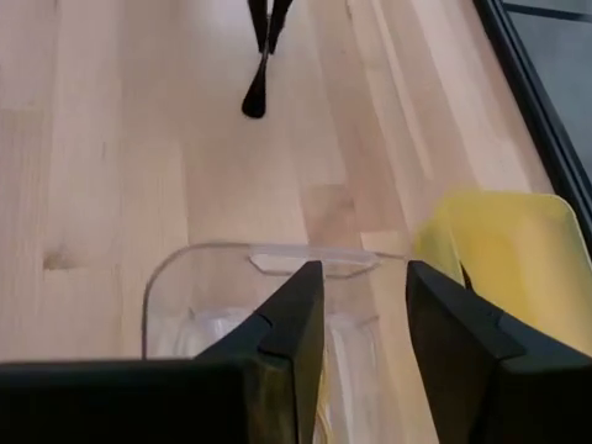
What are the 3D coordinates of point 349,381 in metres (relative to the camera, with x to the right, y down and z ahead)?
(0.040, 0.118, 0.290)

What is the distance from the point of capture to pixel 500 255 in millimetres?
362

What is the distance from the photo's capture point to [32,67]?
340mm

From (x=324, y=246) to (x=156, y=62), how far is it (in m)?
0.23

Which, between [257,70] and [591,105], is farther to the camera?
[591,105]

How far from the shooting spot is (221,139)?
0.35m

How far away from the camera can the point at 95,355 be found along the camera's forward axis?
10.42 inches

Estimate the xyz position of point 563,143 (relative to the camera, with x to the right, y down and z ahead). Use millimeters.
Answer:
(302, -89, 427)

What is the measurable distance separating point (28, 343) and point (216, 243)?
13.2 centimetres

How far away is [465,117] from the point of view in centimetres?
43.0

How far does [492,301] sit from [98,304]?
0.31 m

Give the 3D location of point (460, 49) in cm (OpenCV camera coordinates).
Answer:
(20.3, -21.2, 47.7)

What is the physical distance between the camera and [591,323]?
29.8 centimetres

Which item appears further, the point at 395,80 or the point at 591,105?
the point at 591,105

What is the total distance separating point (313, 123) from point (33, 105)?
22.9cm

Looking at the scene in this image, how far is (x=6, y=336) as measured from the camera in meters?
0.26

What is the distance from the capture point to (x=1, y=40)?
344 mm

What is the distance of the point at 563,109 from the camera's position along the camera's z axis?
197.2 cm

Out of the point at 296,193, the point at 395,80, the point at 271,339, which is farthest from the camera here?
the point at 395,80

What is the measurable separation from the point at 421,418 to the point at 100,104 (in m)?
0.35

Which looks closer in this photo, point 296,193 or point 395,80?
point 296,193

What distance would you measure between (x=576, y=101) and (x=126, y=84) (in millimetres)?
2408

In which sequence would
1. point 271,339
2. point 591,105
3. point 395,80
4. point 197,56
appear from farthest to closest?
point 591,105
point 395,80
point 197,56
point 271,339
